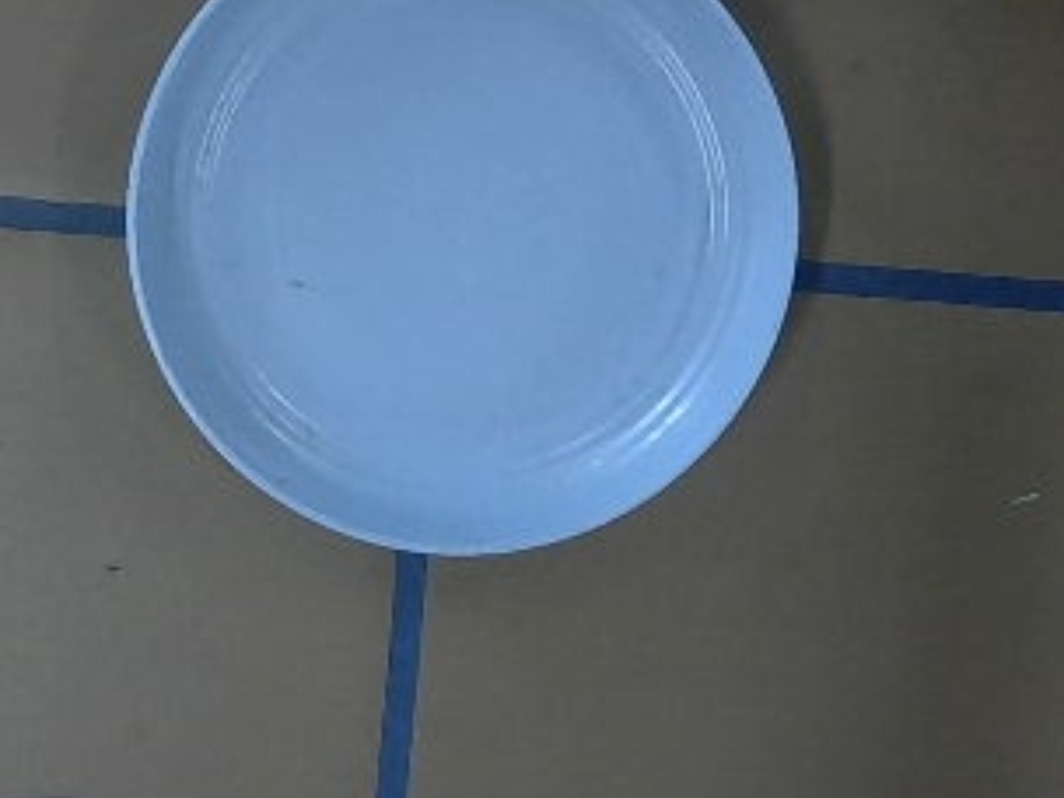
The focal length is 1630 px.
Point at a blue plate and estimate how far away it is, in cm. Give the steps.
Position in the image: (463, 183)
Endpoints: (127, 218), (796, 218)
Apparent size = 796 - 127 = 669 px
True size ≈ 20.2 cm
Depth = focal length * true size / apparent size = 1630 * 20.2 / 669 = 49.2 cm
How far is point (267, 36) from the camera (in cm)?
49.1
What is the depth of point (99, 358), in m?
0.512
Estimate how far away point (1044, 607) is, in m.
0.525
